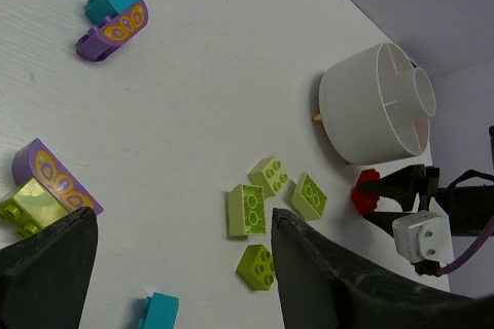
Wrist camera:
Left or right: which way must the jaws travel to line up with the lime brick located at [256, 269]?
A) left
B) right
B
What is the remaining forward travel for the fingers to reach the lime brick located at [256, 269]?
A) 3 inches
B) 2 inches
A
